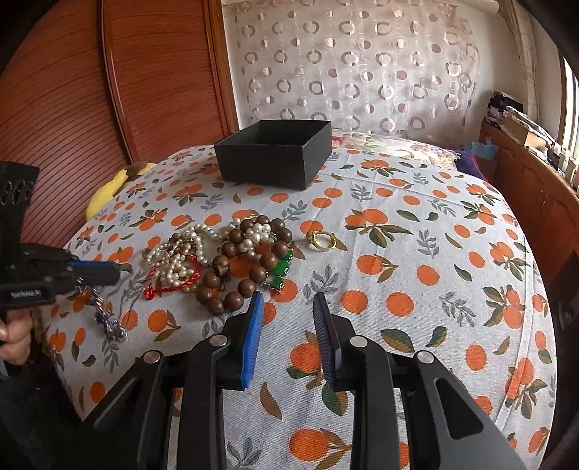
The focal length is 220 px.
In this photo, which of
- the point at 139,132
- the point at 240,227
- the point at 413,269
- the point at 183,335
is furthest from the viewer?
the point at 139,132

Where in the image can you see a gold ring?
(322, 239)

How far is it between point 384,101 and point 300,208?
6.575ft

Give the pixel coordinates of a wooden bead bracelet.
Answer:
(235, 275)

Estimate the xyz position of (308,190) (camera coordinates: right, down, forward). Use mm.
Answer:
(25, -64, 261)

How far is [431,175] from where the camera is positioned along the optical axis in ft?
0.893

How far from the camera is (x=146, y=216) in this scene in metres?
0.266

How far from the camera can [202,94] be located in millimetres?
1016

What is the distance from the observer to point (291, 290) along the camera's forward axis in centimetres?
16.3

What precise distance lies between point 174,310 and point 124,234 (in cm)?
17.0

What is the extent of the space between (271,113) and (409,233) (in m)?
2.290

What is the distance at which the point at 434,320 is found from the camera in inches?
5.04

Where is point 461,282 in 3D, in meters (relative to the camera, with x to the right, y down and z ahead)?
(0.146, 0.033, 0.145)

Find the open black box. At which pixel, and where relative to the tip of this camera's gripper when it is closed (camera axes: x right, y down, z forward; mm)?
[275,156], offset (-16, -137, 112)

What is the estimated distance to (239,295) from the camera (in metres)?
0.154

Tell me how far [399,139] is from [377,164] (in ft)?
3.724

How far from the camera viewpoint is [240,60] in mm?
1670

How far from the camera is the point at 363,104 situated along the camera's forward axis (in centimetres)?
165.8

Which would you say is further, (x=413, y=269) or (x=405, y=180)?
(x=405, y=180)

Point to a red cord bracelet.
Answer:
(174, 284)

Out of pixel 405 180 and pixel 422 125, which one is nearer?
pixel 405 180

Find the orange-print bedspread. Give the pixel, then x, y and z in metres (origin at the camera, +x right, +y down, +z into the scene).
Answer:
(416, 253), at (0.114, 0.009, 0.174)
